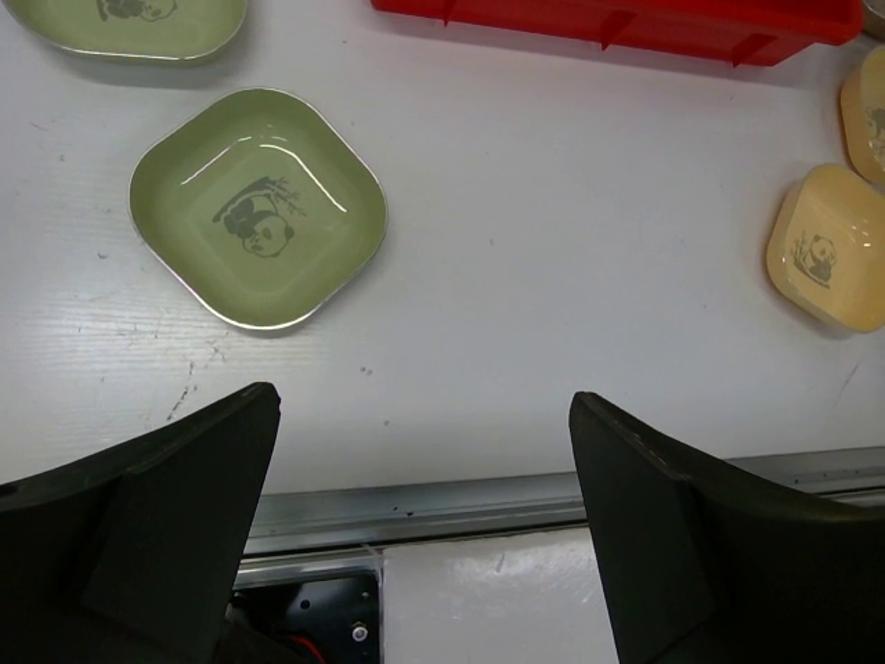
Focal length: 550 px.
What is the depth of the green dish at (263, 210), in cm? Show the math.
Actual span ≈ 14.3 cm
Edges: (184, 125), (334, 292)
Apparent span = √((334 - 184)² + (292 - 125)²) = 224 px
Distance from the camera = focal length · actual span / apparent span = 550 · 14.3 / 224 = 35.1 cm
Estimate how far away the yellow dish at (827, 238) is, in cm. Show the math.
Actual span ≈ 14.8 cm
Edges: (826, 165), (826, 320)
Apparent span = 320 - 165 = 155 px
Distance from the camera = focal length · actual span / apparent span = 550 · 14.8 / 155 = 52.5 cm
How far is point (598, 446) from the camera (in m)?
0.122
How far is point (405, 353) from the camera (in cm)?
40.3
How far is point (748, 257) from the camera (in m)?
0.504
